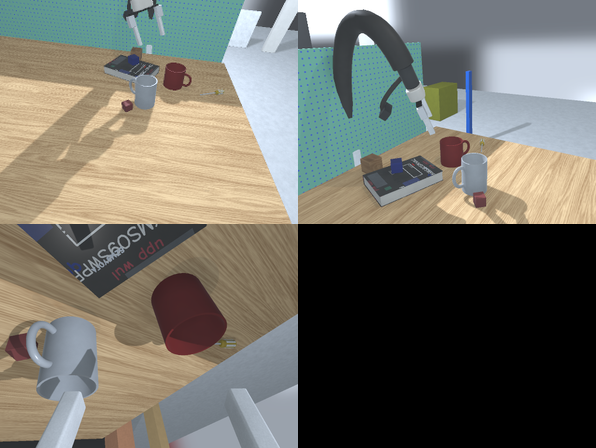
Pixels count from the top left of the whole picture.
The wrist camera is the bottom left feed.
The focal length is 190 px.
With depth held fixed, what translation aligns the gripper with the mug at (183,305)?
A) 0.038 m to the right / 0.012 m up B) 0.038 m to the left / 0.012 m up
A
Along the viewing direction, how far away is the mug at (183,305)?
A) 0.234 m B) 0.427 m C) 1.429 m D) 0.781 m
A
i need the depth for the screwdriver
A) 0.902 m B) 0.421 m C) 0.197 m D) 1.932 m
B
